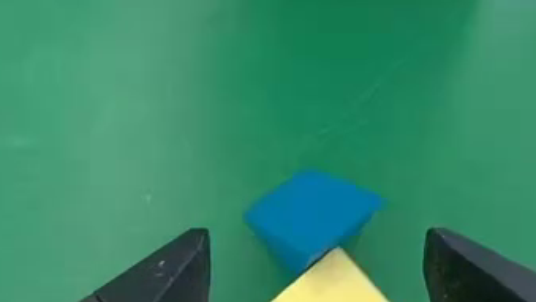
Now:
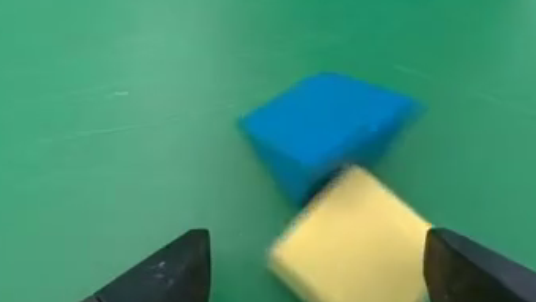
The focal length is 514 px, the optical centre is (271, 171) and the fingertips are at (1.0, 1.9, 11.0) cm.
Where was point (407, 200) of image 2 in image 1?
[370, 278]
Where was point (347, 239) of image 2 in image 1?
out of view
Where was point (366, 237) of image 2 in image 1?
out of view
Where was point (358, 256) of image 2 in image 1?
out of view
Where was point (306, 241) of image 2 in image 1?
out of view
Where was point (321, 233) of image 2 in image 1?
[307, 298]
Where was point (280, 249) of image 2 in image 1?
out of view
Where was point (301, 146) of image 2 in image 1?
[294, 231]
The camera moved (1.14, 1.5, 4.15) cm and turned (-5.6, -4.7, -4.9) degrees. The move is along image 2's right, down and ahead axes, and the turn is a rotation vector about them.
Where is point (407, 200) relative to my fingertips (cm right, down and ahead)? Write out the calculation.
Match in image 1: (370, 278)
Lens distortion: small
With the camera's turn undone = (370, 278) rotated by (5.6, 4.7, 4.9) degrees = (405, 238)
Disparity in y = 238 - 200 = 38 px
Pixels from centre = 238 - 171 = 67 px
Depth = (focal length · move down - pixels from centre · move ahead) / disparity = (514 · 1.5 - 67 · 4.15) / 38 = (771 - 278.05) / 38 = 492.95 / 38 = 13.0 cm
Right of the camera = (x - centre x) · depth / focal length = (407 - 271) · 13.0 / 514 = 3.4 cm
Down from the camera = (y - centre y) · depth / focal length = (200 - 171) · 13.0 / 514 = 0.7 cm
From the fingertips = (right, down, depth) - fingertips = (3.4, 0.7, 13.0) - (1.0, 1.9, 11.0) = (2.4, -1.2, 2.0) cm
Between the fingers? no
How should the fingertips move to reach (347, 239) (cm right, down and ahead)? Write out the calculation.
Match in image 1: out of view, so can't triangulate
Estimated depth ≈ 11.3 cm
Right of the camera = (x - centre x) · depth / focal length = (347 - 271) · 11.3 / 514 = 1.7 cm
Down from the camera = (y - centre y) · depth / focal length = (239 - 171) · 11.3 / 514 = 1.5 cm
From the fingertips = (right, down, depth) - fingertips = (1.7, 1.5, 11.3) - (1.0, 1.9, 11.0) = (0.7, -0.4, 0.3) cm
Between the fingers? yes
